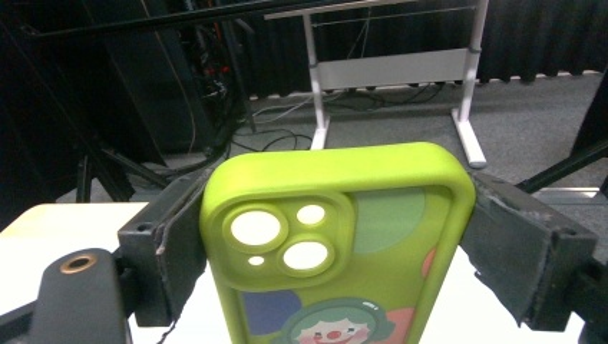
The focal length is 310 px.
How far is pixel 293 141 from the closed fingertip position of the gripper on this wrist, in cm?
168.2

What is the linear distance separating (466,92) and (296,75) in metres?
1.07

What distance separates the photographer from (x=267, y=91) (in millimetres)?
2209

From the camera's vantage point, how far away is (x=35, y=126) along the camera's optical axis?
1.23m

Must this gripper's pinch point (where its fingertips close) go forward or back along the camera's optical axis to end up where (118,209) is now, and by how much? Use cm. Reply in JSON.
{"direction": "forward", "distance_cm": 41.2}

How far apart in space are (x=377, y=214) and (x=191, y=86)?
60.10 inches

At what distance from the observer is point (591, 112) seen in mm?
1043

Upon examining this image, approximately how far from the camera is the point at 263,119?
2038 mm

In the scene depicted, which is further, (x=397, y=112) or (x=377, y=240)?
(x=397, y=112)

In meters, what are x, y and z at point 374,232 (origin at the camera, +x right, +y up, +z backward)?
(0.019, -0.017, -0.084)

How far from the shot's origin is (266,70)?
2.10 m

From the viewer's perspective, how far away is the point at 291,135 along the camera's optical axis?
183.0 cm

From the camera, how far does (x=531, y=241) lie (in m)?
0.07

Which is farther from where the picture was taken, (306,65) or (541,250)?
(306,65)

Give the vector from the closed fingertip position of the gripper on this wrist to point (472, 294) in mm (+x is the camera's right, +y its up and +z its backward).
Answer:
(169, -124, -214)

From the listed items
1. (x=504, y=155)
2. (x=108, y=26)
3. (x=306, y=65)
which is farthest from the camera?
(x=306, y=65)

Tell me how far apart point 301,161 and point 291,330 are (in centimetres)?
6.1

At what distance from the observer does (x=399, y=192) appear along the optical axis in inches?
3.09

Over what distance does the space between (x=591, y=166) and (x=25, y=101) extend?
2301 mm

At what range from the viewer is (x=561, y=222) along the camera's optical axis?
6.5 centimetres

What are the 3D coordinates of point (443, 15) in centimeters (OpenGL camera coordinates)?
(73.3, 81.7, -161.7)

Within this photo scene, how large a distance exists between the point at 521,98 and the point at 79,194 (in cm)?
234.4

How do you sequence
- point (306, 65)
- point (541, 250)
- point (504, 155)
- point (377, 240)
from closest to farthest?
point (541, 250) < point (377, 240) < point (504, 155) < point (306, 65)

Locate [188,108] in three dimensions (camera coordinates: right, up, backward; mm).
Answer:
(-559, 306, -1511)

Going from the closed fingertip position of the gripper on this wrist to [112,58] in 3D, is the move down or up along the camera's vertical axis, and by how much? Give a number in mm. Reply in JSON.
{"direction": "up", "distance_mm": 461}

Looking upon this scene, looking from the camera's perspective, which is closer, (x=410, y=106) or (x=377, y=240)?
(x=377, y=240)
